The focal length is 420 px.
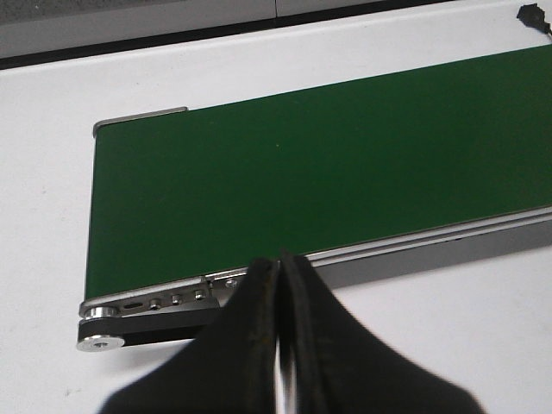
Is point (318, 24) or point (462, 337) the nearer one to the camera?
point (462, 337)

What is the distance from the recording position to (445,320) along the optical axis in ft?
1.04

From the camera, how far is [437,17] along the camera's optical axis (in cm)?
51.5

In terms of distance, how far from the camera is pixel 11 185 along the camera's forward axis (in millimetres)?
410

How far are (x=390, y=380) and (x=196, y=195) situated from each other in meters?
0.26

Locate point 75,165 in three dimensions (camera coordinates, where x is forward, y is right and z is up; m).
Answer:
(0.420, -0.199, 0.022)

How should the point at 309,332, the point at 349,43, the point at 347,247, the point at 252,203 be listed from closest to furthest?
1. the point at 309,332
2. the point at 347,247
3. the point at 252,203
4. the point at 349,43

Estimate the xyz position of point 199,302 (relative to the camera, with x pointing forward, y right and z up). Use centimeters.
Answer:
(28.7, -5.2, -7.7)

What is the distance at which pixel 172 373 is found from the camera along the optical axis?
6.3 cm

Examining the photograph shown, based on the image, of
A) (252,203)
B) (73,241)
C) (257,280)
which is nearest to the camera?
(257,280)

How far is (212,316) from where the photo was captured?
0.27 m

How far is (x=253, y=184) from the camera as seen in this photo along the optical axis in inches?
12.29

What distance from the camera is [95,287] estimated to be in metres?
0.27

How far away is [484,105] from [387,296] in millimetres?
170

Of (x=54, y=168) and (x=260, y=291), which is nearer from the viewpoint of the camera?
(x=260, y=291)

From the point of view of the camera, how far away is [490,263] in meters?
0.34

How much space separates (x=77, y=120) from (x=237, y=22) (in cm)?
22.2

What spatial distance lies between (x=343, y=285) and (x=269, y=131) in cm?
13.7

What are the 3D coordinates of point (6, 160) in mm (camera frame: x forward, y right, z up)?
(429, -271, 27)

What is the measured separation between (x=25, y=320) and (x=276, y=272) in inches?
12.38

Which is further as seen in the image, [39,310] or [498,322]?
[39,310]

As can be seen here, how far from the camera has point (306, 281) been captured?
0.325 feet

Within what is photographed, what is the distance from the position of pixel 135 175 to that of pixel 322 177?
0.463 feet
